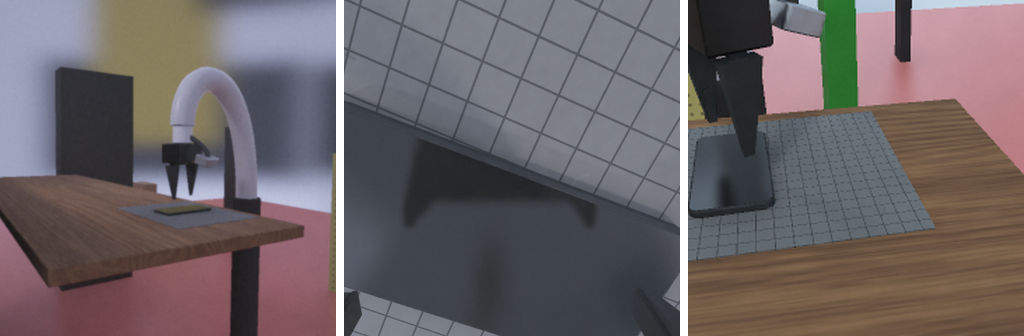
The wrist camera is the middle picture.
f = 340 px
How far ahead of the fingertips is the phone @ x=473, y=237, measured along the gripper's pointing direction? About 3.2 centimetres along the axis.
